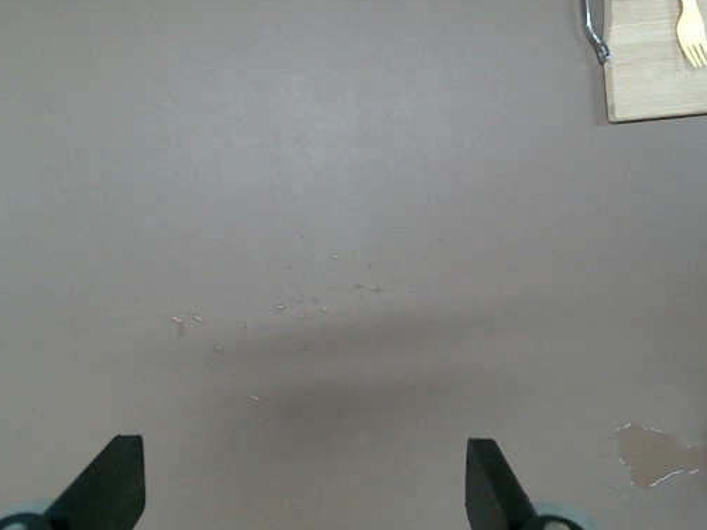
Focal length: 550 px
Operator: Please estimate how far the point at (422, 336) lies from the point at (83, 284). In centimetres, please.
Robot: 35.1 cm.
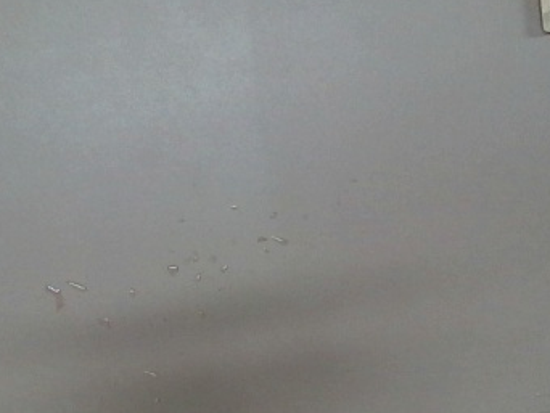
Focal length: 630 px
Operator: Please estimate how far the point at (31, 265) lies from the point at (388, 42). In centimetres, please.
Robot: 36.5 cm.
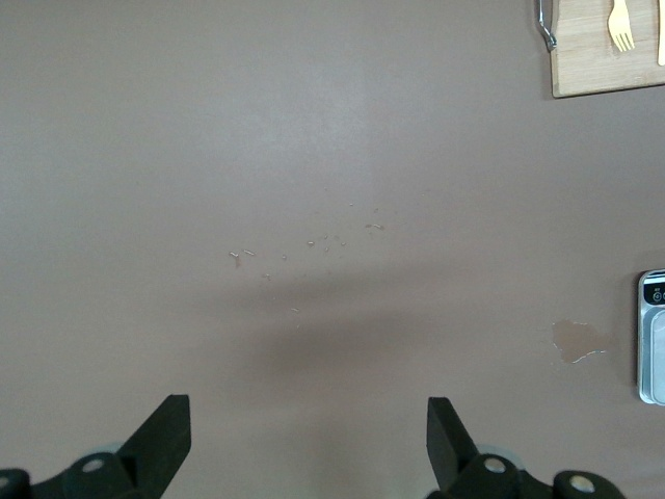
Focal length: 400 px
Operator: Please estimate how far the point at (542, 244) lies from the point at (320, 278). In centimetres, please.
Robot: 31.9 cm.
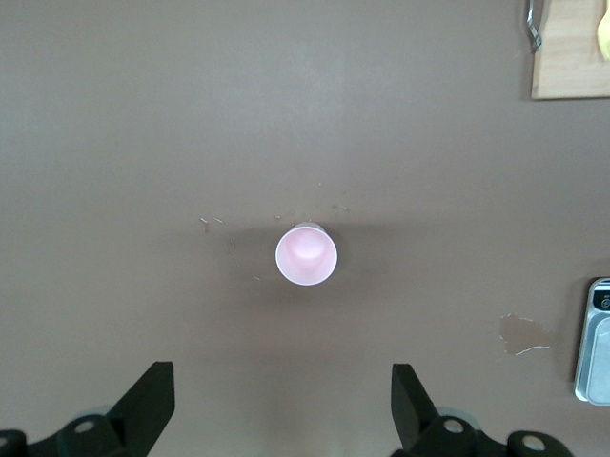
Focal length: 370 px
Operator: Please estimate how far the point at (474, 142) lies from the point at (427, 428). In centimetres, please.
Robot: 48.1 cm.
